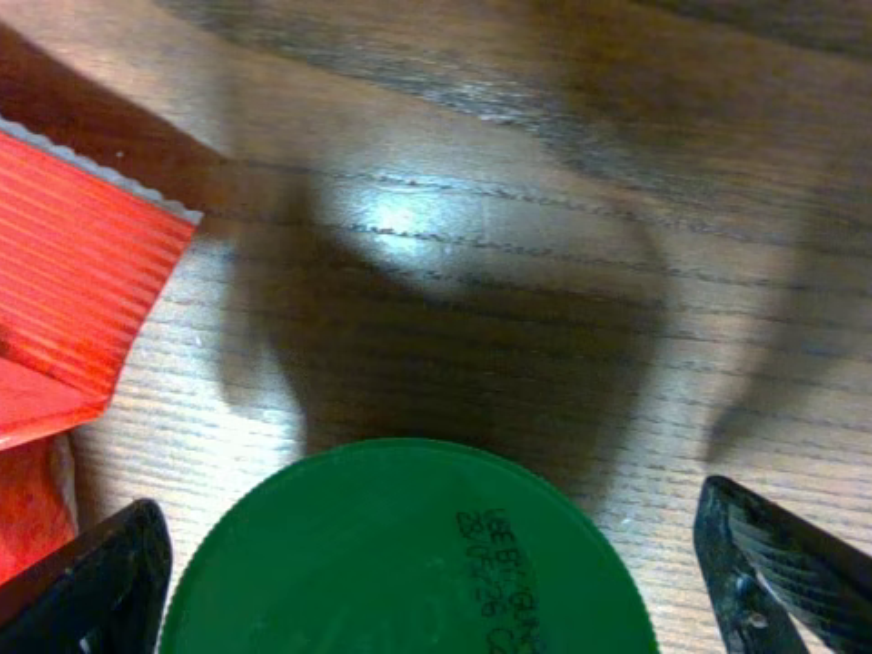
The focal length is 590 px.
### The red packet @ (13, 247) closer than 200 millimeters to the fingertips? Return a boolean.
true

